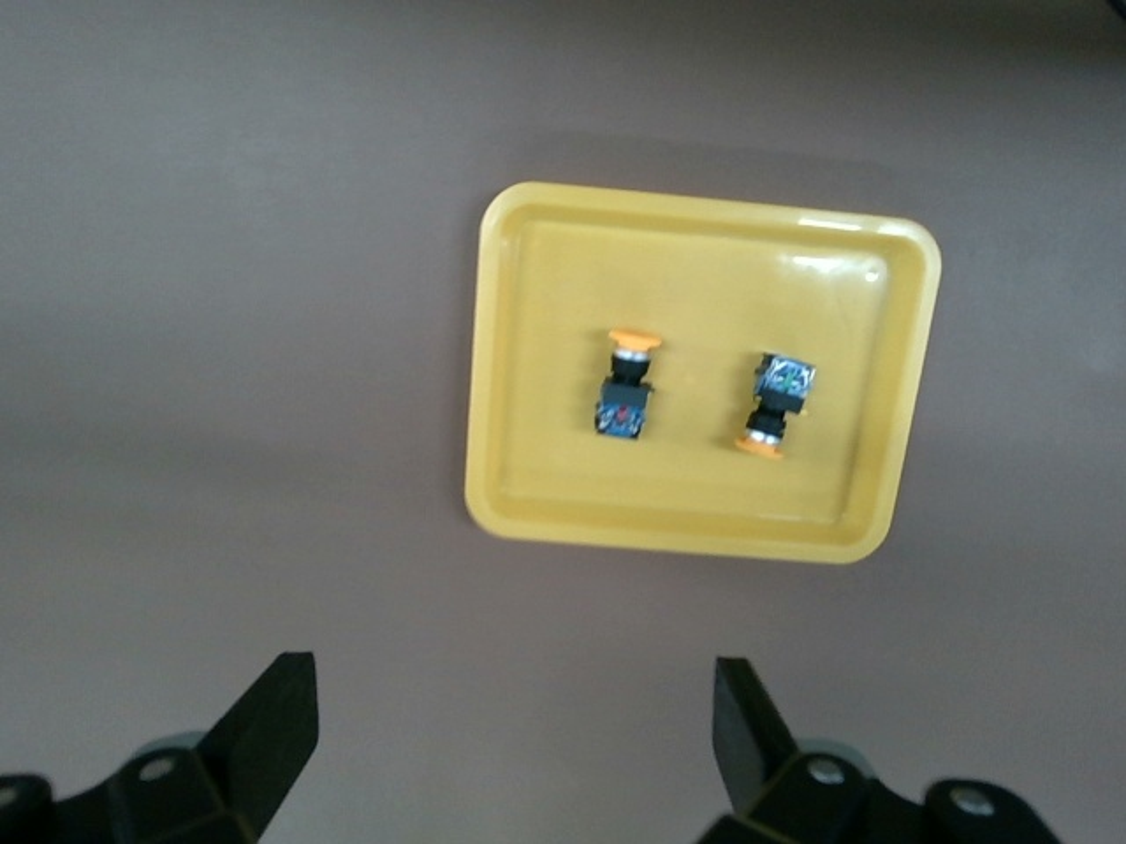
60 cm: is the yellow tray wider than that?
no
